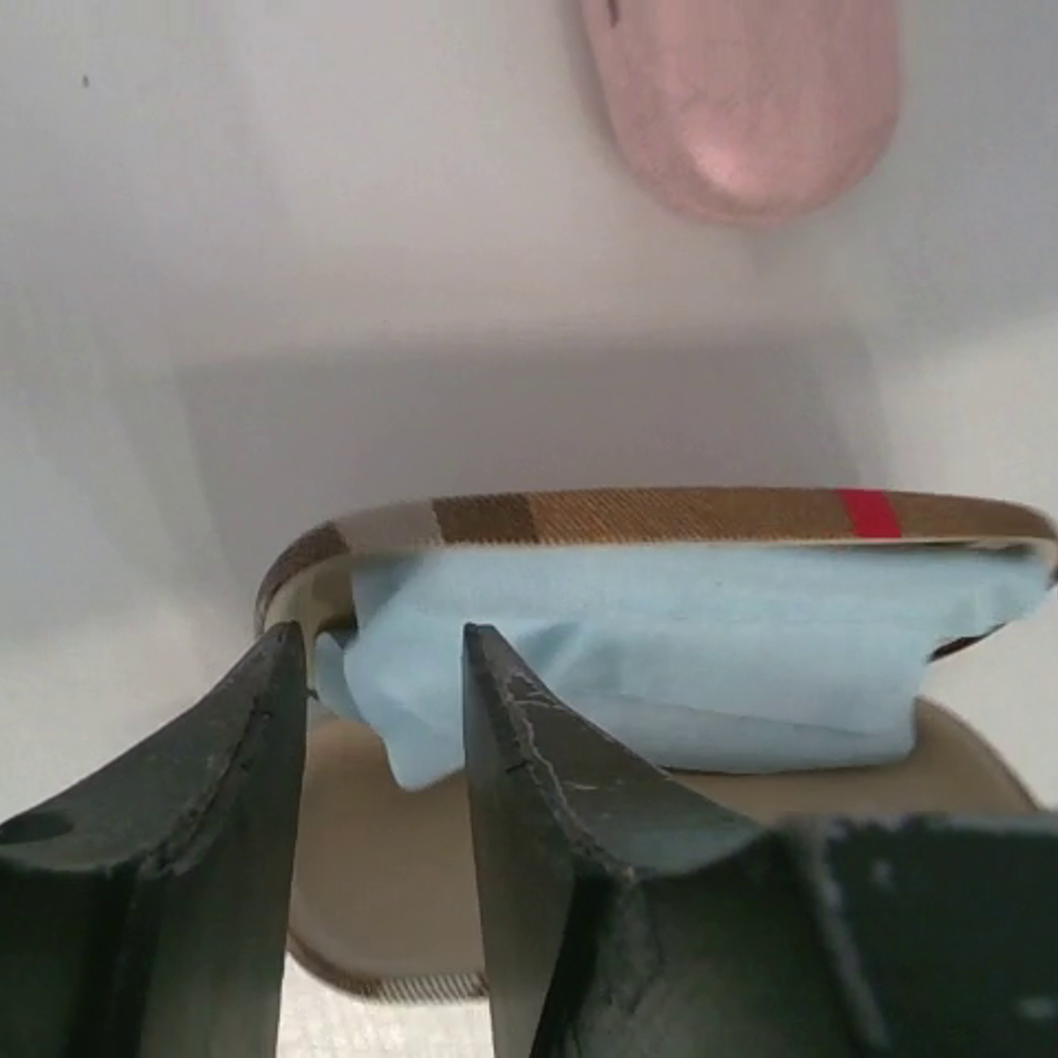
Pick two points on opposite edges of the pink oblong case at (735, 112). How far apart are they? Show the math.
Real span ~ 5.9 cm
Opposite edges: (609, 112), (898, 112)
Span in the image = 898 - 609 = 289 px
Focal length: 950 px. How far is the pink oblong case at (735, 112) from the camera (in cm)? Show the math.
Depth = focal length * real span / span in the image = 950 * 5.9 / 289 = 19.4 cm
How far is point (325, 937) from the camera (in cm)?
15.7
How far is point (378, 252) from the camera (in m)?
0.20
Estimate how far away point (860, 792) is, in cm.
20.9
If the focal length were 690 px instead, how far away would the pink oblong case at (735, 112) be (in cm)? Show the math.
Depth = focal length * real span / span in the image = 690 * 5.9 / 289 = 14.1 cm
